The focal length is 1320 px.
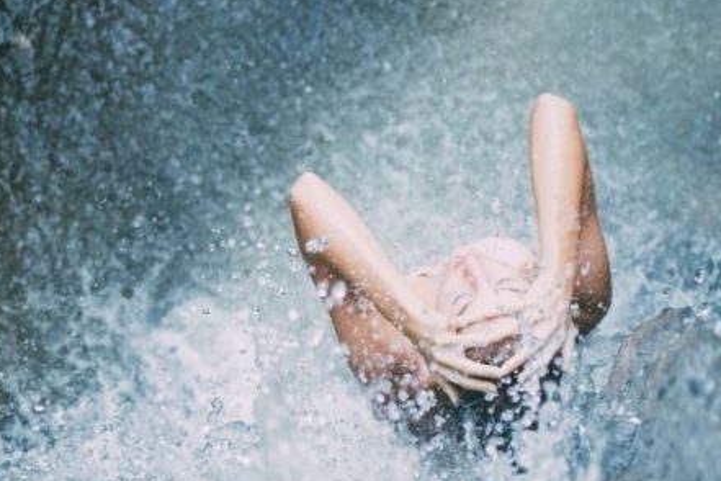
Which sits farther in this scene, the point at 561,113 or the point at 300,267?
the point at 300,267

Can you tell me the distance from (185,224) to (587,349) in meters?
1.34

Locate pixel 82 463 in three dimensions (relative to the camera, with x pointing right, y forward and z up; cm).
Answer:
(-82, 396, -66)

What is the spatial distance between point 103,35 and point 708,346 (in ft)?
7.28

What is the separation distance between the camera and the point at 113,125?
14.2ft

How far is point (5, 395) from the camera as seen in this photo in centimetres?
410

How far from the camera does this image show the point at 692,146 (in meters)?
4.15

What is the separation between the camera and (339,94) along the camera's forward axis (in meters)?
4.33

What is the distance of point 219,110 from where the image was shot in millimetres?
4319

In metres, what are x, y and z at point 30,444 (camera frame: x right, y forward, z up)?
(-0.98, 4.03, -0.61)

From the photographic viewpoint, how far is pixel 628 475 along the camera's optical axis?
3.10 meters

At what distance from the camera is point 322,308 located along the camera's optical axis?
414 cm

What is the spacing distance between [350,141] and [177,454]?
1.14 m

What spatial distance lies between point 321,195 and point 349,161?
2.64 ft

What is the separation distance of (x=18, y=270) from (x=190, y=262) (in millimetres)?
522

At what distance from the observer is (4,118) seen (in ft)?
14.2

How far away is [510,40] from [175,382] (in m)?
1.52

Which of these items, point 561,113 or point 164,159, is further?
point 164,159

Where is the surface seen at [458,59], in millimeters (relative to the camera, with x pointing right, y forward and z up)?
(320, 4318, 582)

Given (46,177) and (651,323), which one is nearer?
(651,323)

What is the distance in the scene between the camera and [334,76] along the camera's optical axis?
4336 millimetres
